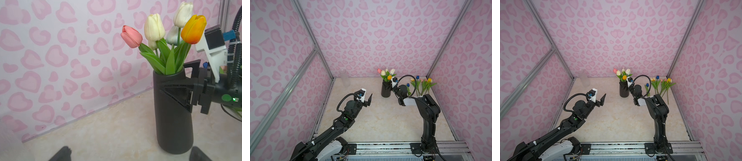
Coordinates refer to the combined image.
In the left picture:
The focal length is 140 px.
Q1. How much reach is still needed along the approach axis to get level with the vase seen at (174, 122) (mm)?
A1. 178

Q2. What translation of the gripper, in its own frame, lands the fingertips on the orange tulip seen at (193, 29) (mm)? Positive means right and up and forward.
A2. 107, 48, 169

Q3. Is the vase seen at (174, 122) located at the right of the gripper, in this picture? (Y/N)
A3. Y

